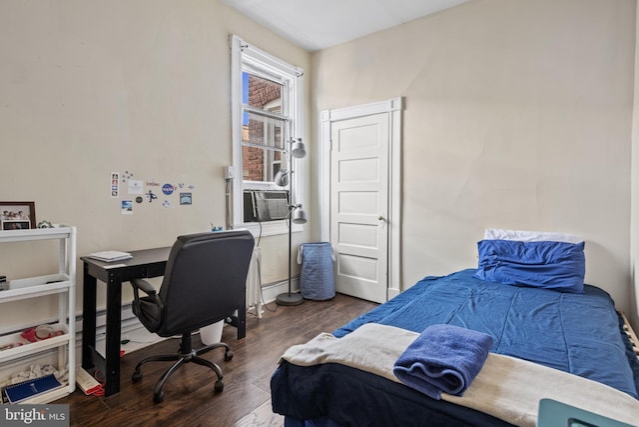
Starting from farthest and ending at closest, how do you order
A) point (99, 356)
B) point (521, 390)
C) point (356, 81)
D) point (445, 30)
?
point (356, 81) → point (445, 30) → point (99, 356) → point (521, 390)

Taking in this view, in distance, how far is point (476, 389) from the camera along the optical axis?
106 cm

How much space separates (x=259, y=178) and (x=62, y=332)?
7.17 ft

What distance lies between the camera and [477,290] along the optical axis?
2.27 meters

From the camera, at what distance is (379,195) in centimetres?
364

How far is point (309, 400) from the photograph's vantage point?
1256 millimetres

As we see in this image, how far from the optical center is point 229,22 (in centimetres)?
317

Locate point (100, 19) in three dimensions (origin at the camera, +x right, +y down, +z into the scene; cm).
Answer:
(-153, -136, 231)

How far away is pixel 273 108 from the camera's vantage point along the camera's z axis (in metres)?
3.92

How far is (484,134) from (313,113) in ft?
6.67

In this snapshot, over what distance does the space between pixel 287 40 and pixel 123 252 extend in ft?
9.44

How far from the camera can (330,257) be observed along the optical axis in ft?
12.7

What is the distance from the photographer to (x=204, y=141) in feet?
9.87

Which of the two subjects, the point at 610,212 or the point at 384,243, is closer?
the point at 610,212

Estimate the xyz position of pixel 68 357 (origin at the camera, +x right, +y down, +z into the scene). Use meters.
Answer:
(-1.58, 0.91, 2.08)

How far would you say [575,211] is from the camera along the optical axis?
2.60 metres

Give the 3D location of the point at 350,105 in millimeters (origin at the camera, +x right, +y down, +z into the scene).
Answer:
(364, -1248, 3822)

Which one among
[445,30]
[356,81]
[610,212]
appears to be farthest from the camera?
[356,81]

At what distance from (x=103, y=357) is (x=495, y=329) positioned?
2272mm

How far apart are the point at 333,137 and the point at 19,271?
3068 millimetres

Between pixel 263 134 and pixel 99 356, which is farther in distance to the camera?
pixel 263 134

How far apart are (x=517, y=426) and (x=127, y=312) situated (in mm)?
2569

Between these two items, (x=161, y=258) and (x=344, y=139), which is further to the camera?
(x=344, y=139)
